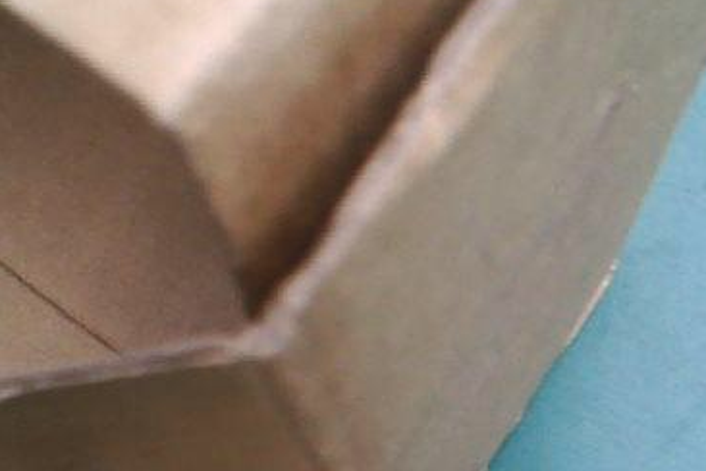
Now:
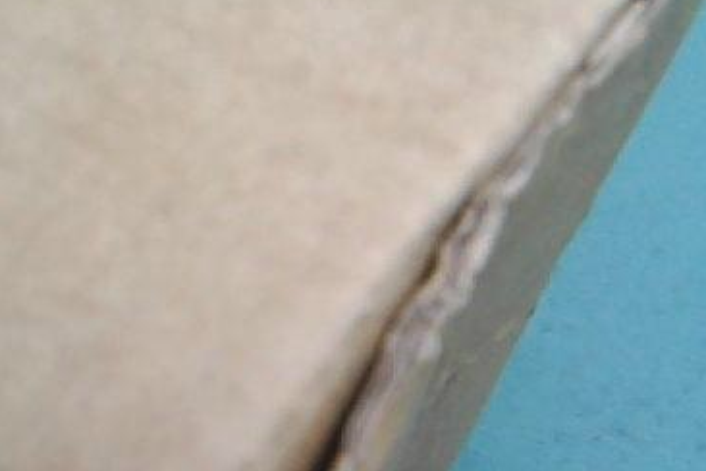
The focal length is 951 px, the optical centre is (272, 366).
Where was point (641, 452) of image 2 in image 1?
out of view
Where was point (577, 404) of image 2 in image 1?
out of view
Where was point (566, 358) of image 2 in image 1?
out of view
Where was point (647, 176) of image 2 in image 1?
out of view
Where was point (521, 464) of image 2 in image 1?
[664, 214]
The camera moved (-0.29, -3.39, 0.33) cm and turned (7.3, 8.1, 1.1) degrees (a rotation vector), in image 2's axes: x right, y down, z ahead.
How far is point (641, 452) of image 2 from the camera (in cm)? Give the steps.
Same point in image 1: out of view, so can't triangulate
Depth by eye ≈ 25.2 cm
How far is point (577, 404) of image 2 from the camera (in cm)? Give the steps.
Same point in image 1: out of view, so can't triangulate
Depth by eye ≈ 25.7 cm
